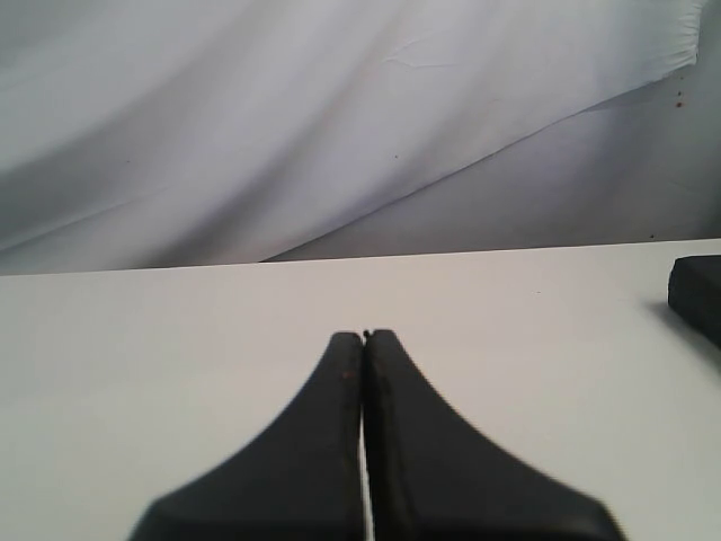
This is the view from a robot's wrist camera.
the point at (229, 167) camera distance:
36 inches
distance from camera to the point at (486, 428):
17 inches
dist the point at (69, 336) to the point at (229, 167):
17 inches
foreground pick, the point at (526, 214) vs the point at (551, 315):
the point at (551, 315)
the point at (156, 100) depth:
34 inches
